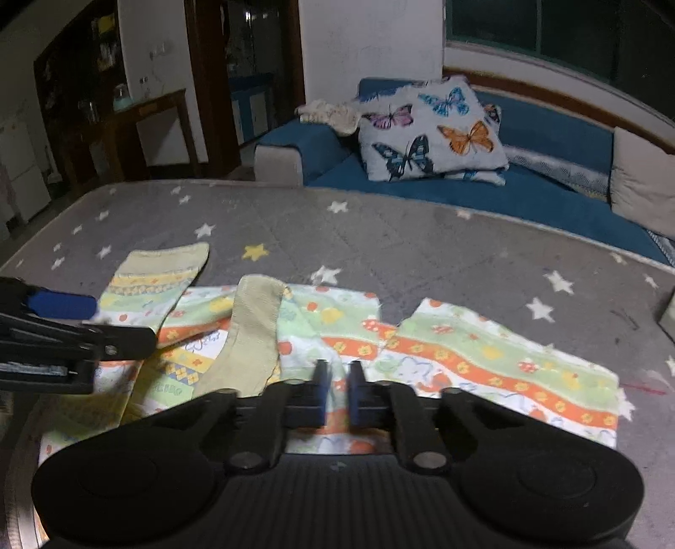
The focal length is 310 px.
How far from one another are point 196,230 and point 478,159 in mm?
1129

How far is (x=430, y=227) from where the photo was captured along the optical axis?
0.935 ft

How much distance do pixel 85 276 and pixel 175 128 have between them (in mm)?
2339

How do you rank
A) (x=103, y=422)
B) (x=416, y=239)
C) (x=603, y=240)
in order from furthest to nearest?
(x=603, y=240) → (x=416, y=239) → (x=103, y=422)

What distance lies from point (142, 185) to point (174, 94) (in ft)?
6.29

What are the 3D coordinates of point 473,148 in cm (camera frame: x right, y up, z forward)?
(53.5, 56.9, 106.3)

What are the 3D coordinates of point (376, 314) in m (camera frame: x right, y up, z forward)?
(0.025, -0.014, 0.205)

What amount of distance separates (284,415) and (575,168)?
170.9cm

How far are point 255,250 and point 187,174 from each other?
8.156 feet

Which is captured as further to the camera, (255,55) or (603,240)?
(255,55)

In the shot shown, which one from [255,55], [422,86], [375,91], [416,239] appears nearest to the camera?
[416,239]

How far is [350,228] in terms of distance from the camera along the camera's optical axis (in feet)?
0.94

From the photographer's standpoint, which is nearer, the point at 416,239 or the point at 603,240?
the point at 416,239

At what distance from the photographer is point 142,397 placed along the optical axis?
162 millimetres

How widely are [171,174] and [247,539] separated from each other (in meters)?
2.87

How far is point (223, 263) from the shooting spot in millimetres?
258

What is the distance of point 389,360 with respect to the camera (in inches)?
6.87

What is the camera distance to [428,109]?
1.09 metres

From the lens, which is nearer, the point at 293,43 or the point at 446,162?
the point at 446,162

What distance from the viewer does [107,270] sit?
26.5 centimetres

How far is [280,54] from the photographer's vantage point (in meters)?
2.78

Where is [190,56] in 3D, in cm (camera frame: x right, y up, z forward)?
(-101.7, 163.4, 154.3)

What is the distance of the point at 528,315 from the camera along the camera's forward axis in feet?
0.65
